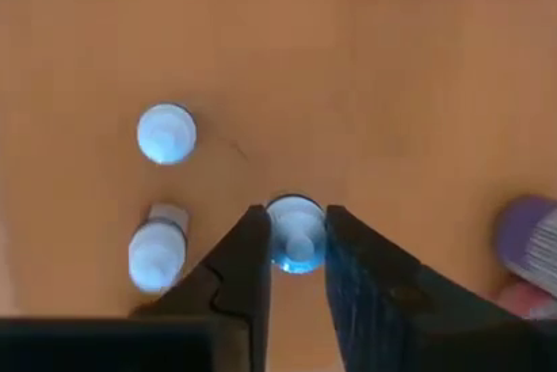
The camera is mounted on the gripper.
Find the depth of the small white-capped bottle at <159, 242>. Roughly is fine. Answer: That's 14 cm.
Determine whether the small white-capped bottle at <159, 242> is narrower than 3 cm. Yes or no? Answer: yes
